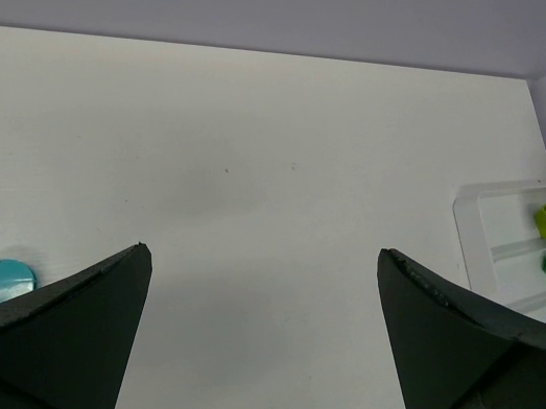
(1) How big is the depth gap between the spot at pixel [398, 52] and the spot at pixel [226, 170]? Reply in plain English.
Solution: The depth of the spot at pixel [398, 52] exceeds that of the spot at pixel [226, 170] by 11.8cm.
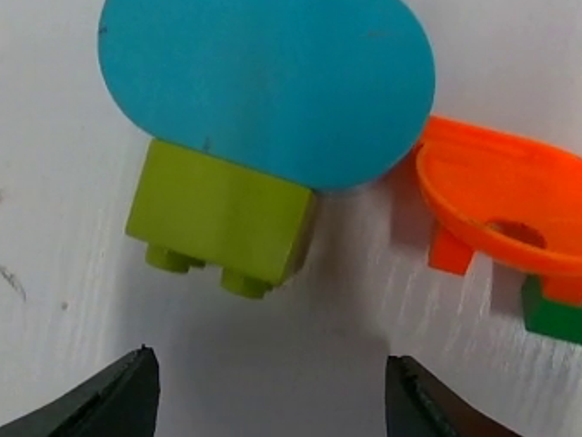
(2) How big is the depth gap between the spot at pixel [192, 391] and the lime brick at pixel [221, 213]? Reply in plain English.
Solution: The depth of the spot at pixel [192, 391] exceeds that of the lime brick at pixel [221, 213] by 3.3cm.
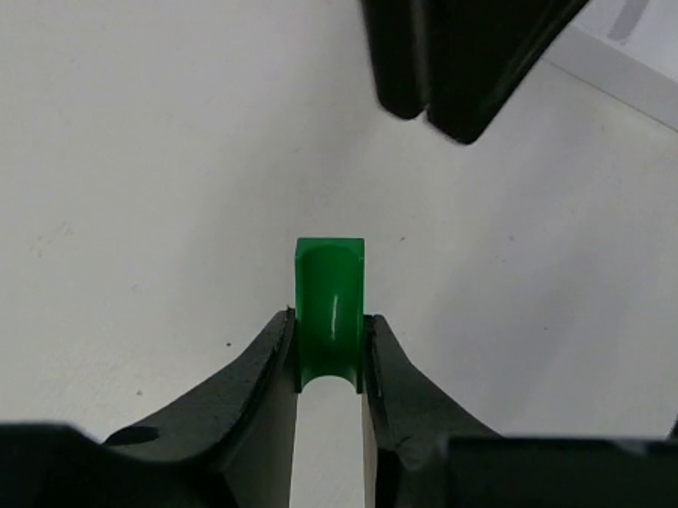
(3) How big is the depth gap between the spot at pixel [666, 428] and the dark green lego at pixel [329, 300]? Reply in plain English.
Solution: The depth of the spot at pixel [666, 428] exceeds that of the dark green lego at pixel [329, 300] by 20.1cm.
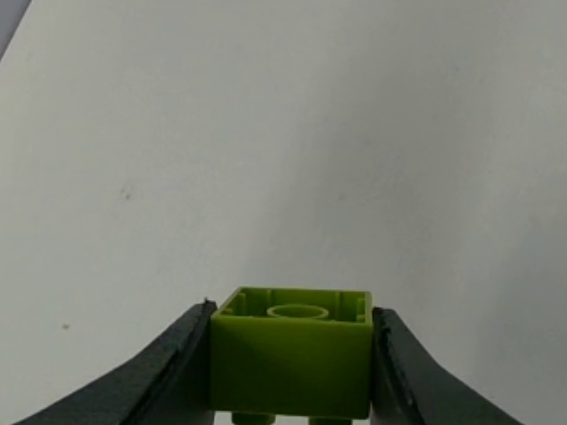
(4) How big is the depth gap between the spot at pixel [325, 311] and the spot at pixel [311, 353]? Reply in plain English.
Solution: The depth of the spot at pixel [325, 311] exceeds that of the spot at pixel [311, 353] by 2.2cm.
